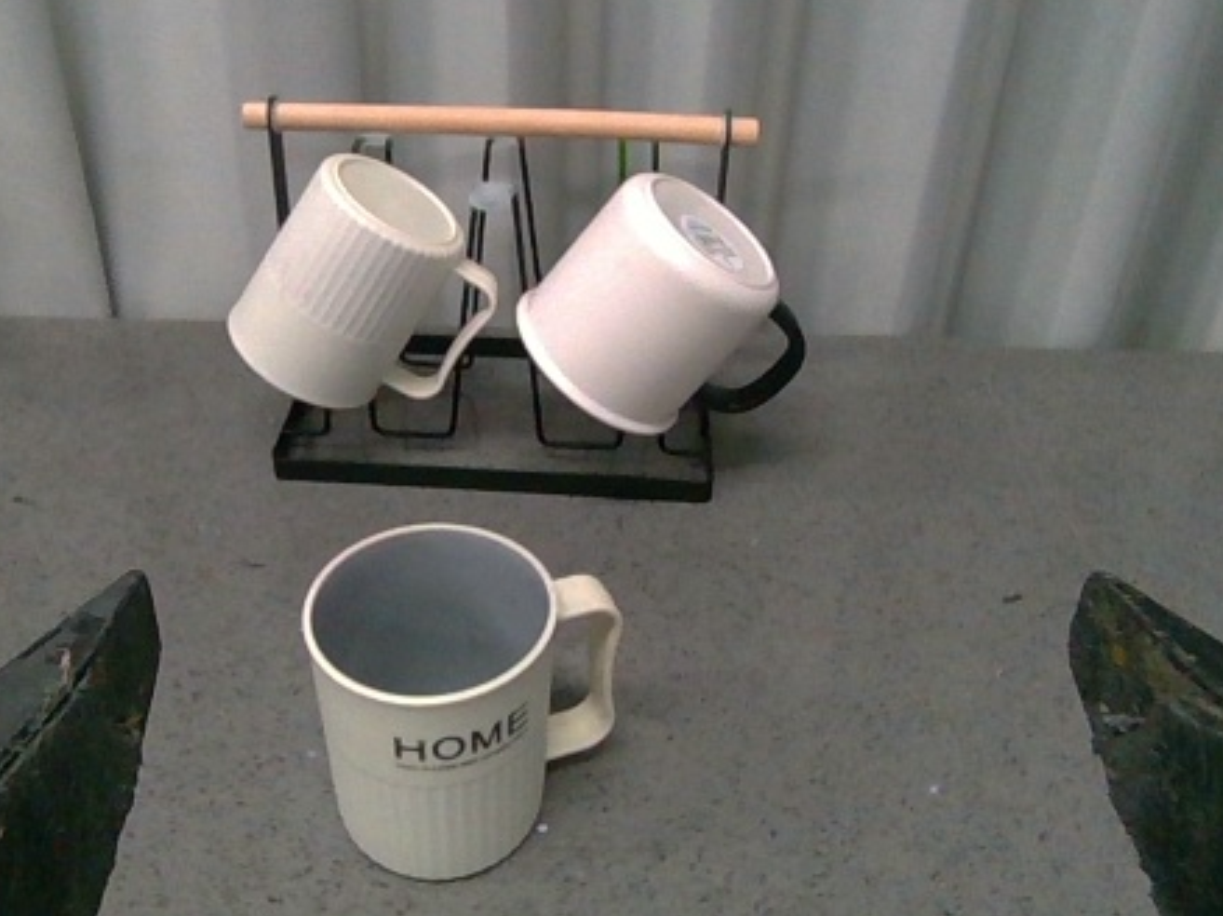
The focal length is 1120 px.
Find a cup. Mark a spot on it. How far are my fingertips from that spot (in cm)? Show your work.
Where the fingertips would meet: pixel (588, 600), depth ≈ 10.0 cm
Cup: pixel (428, 618), depth ≈ 42.1 cm
Ahead = object depth - fingertip depth = 42.1 - 10.0 = 32.1 cm
Right of the fingertips ≈ -3.5 cm
Down from the fingertips ≈ 7.9 cm
Total distance = √(ahead² + right² + down²) = √(32.1² + (-3.5)² + 7.9²) = 33.2 cm
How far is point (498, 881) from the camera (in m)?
0.385
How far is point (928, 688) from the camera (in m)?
0.456
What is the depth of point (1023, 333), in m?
0.724
